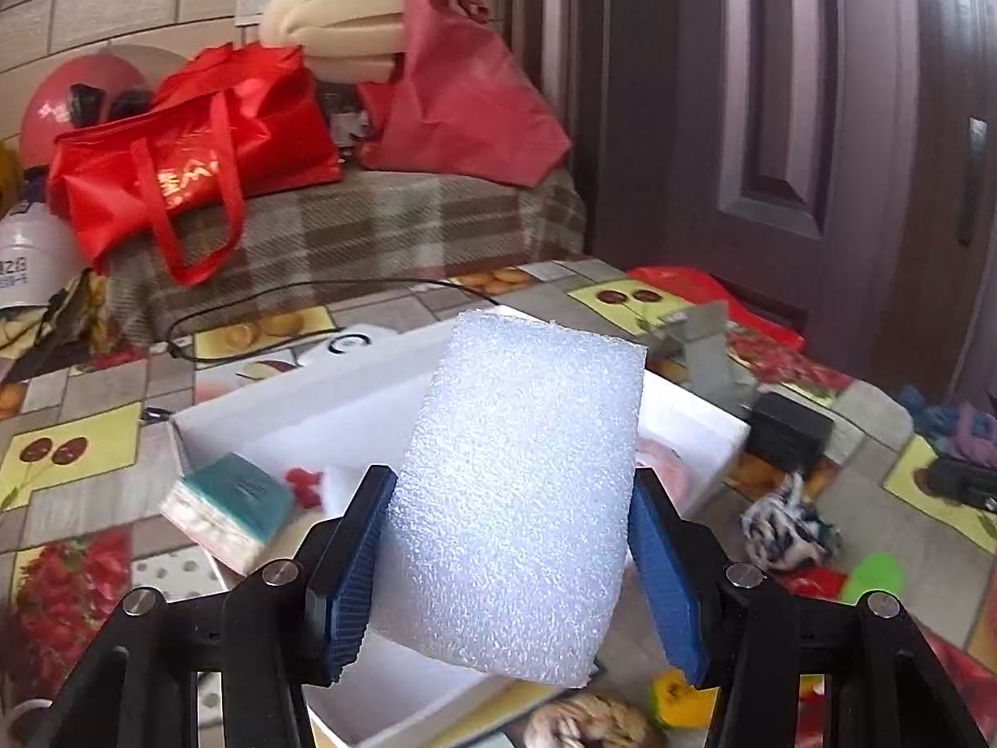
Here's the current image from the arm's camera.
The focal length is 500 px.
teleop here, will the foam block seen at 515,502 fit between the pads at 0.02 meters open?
No.
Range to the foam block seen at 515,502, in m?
Its depth is about 0.101 meters.
